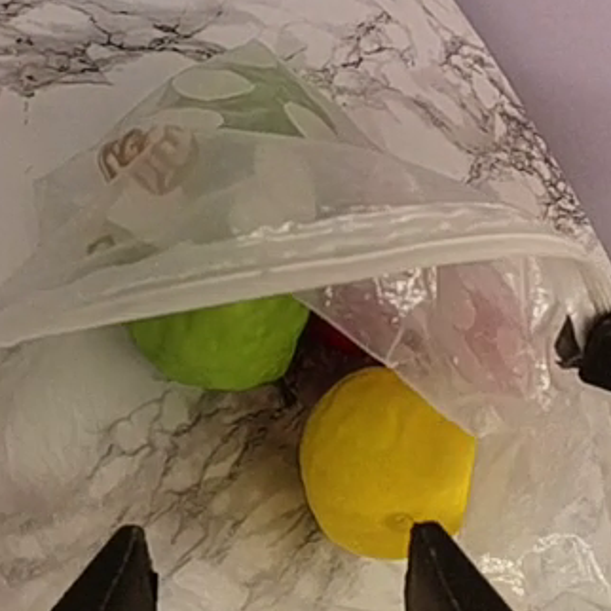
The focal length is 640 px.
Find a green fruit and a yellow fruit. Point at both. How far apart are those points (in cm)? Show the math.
Green fruit: at (234, 346), depth ≈ 20.8 cm
Yellow fruit: at (386, 463), depth ≈ 21.2 cm
Offset in the image plane ≈ 6.8 cm
Depth offset = 21.2 - 20.8 = 0.4 cm
Straight-line distance = √(offset in the image plane² + depth offset²) = √(6.8² + 0.4²) = 6.8 cm
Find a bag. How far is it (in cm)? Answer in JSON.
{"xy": [31, 456], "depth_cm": 19.4}
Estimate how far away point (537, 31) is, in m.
0.64
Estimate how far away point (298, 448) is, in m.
0.26
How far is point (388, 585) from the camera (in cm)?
25.7
